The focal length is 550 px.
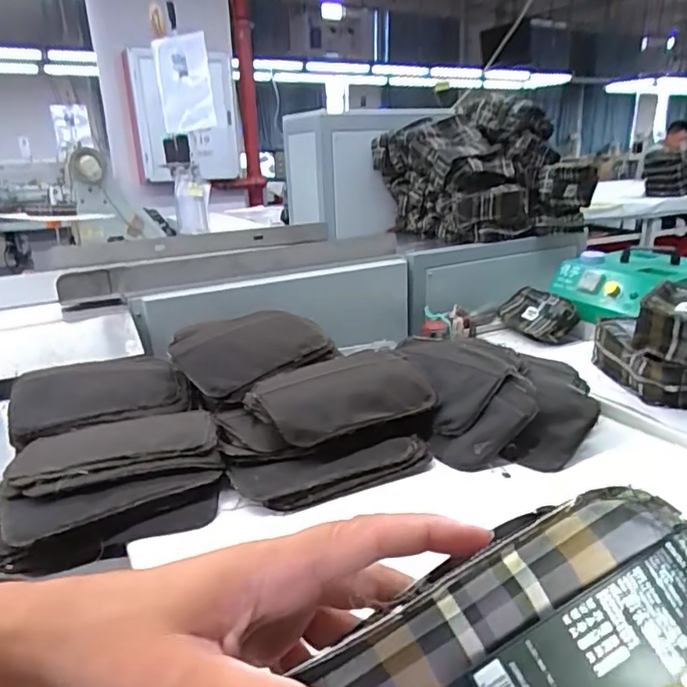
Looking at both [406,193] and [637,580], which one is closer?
[637,580]

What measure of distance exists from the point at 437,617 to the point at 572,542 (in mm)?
54

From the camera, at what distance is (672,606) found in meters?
0.180

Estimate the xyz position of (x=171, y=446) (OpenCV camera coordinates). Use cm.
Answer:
(-17.2, 10.4, 55.3)

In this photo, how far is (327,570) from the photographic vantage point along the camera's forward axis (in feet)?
0.694

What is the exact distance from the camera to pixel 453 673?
7.01 inches

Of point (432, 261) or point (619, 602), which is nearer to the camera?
point (619, 602)

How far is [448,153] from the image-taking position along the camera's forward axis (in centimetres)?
159.2

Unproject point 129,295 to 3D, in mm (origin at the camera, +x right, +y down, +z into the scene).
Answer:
(-447, -101, 1160)

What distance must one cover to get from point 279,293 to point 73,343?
1.478 feet

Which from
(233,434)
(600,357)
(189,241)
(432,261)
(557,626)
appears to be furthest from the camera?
(189,241)

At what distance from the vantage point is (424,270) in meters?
1.448

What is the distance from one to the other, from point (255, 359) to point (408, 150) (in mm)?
1220

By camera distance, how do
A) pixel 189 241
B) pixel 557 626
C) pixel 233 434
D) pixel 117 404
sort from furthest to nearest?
pixel 189 241, pixel 117 404, pixel 233 434, pixel 557 626

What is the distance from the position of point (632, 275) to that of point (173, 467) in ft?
4.181

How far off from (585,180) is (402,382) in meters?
1.330

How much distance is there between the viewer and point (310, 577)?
0.682 feet

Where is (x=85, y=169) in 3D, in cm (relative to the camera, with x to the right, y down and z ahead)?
(-89.1, -60.2, 193.1)

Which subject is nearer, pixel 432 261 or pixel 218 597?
pixel 218 597

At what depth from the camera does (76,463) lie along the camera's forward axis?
21.26 inches

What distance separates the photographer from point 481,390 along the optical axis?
64.8cm

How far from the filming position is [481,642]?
0.593 ft

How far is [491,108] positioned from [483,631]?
1760mm
